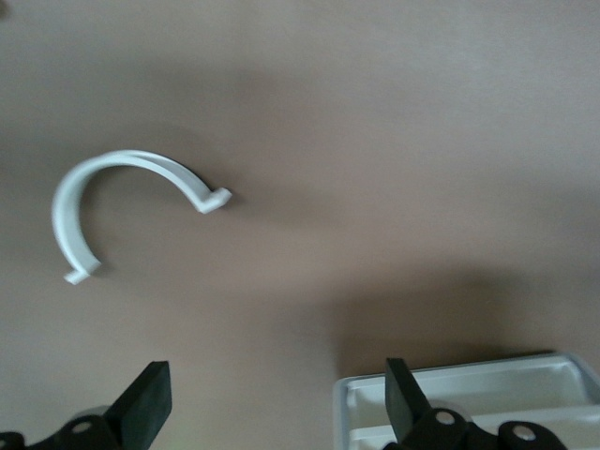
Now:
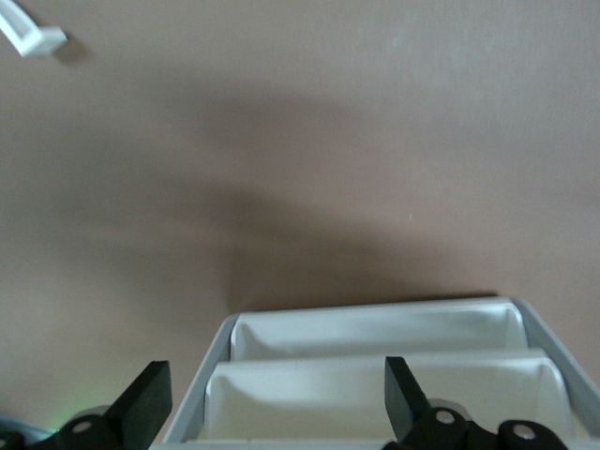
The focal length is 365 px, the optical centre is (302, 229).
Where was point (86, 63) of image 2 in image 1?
[240, 209]
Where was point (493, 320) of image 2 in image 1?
[553, 377]
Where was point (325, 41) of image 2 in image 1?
[430, 189]
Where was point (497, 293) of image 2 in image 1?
[554, 350]
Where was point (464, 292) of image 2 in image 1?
[527, 351]
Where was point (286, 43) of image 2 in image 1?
[401, 191]
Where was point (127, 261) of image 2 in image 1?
[255, 346]
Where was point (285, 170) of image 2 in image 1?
[393, 275]
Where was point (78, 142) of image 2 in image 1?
[225, 263]
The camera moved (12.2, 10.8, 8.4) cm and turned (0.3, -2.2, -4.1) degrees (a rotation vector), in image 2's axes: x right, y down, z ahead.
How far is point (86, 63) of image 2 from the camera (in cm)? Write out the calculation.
Match in image 1: (240, 209)
Lens distortion: small
With the camera's turn undone = (240, 209) rotated by (-0.3, 2.2, 4.1) degrees = (256, 207)
Disparity in x = 256 - 86 = 170 px
Pixels from centre = 256 - 302 = -46 px
Depth = (focal length * move right - pixels from centre * move ahead) / disparity = (365 * 12.2 - (-46) * 8.4) / 170 = (4453 - (-386.4)) / 170 = 4839.4 / 170 = 28.5 cm
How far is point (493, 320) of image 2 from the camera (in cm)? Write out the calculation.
Match in image 1: (553, 377)
Lens distortion: small
With the camera's turn undone = (553, 377) rotated by (-0.3, 2.2, 4.1) degrees = (563, 402)
Disparity in y = 402 - 320 = 82 px
Pixels from centre = 402 - 229 = 173 px
Depth = (focal length * move down - pixels from centre * move ahead) / disparity = (365 * 10.8 - 173 * 8.4) / 82 = (3942 - 1453.2) / 82 = 2488.8 / 82 = 30.4 cm
